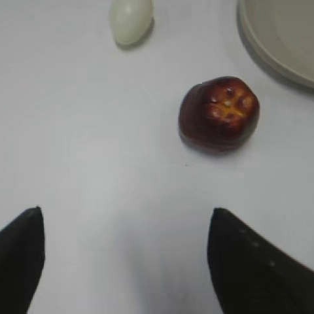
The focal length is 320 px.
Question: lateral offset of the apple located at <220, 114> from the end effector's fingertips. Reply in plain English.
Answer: Measured left/right from the fingertips, the apple located at <220, 114> sits 8.0 centimetres right.

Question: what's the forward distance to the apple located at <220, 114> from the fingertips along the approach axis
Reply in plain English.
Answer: Along where the gripper points, the separation between its tips and the apple located at <220, 114> is 15.9 centimetres.

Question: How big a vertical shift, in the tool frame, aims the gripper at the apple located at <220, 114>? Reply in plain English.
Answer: According to the wrist camera, the apple located at <220, 114> sits relative to the claw's center line at 0.5 centimetres up.

